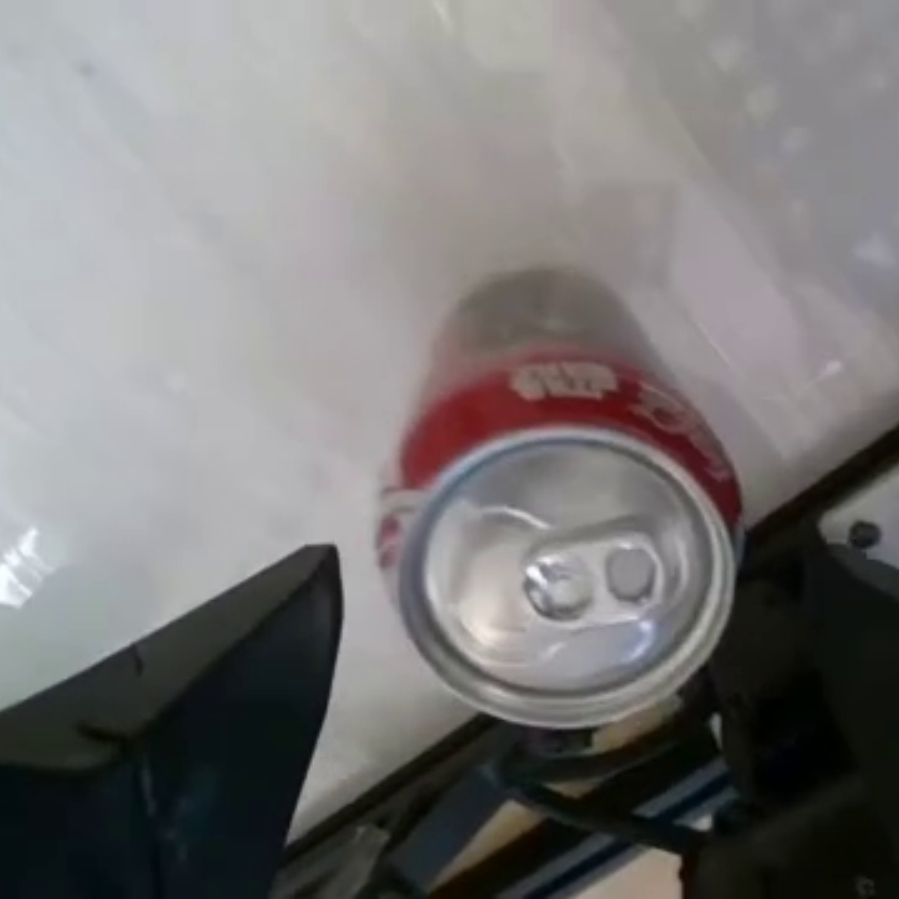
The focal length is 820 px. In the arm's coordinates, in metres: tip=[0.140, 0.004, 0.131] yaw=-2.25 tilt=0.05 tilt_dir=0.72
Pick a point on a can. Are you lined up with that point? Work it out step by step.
Can: at (560, 510)
Where the gripper would land: (578, 499)
Error right in the picture ≈ -0.003 m
Error up in the picture ≈ -0.003 m
Picture right, in the arm's axes = (cos(yaw), sin(yaw)) = (cos(-2.25), sin(-2.25)) = (-0.628, -0.778)
Picture up, in the arm's axes = (-sin(yaw), cos(yaw)) = (0.778, -0.628)
Move = error right × picture right + error up × picture up = -0.003 × (-0.628, -0.778) + (-0.003) × (0.778, -0.628) = (0.000, 0.004) m
New position = tip + move = (0.140, 0.004) + (0.000, 0.004) = (0.140, 0.008) m
Length of the move = √(0.000² + 0.004²) = 0.004 m
Lined up (within 0.02 m)? 0.004 < 0.02, so yes
